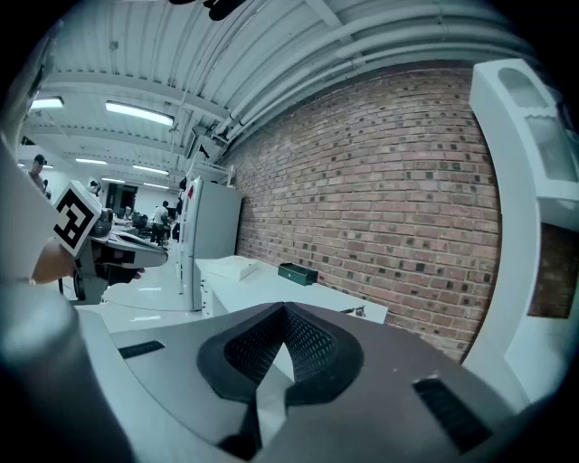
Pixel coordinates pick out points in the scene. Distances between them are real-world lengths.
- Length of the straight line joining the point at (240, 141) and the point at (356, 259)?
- 261cm
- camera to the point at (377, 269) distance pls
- 65cm
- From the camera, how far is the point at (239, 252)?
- 167cm
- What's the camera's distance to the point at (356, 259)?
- 74cm
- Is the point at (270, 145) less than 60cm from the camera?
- No
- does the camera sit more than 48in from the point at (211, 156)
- Yes
